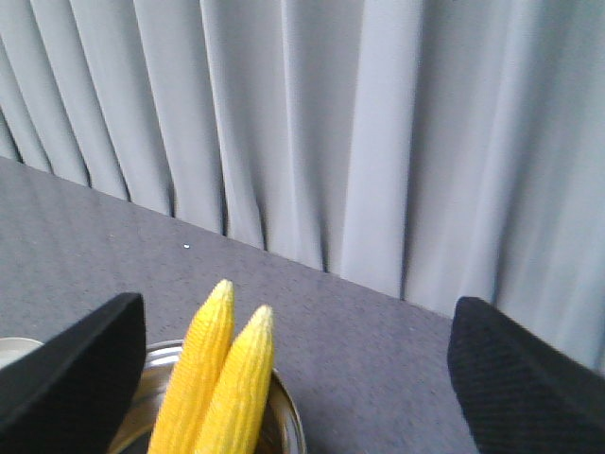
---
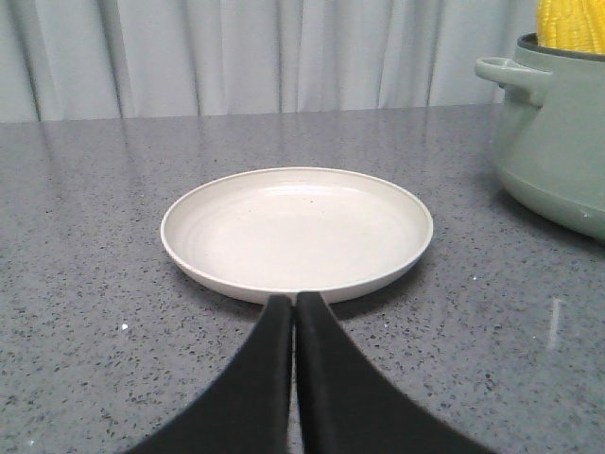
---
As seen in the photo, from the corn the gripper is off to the left.
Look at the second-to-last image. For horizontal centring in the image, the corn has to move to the right.
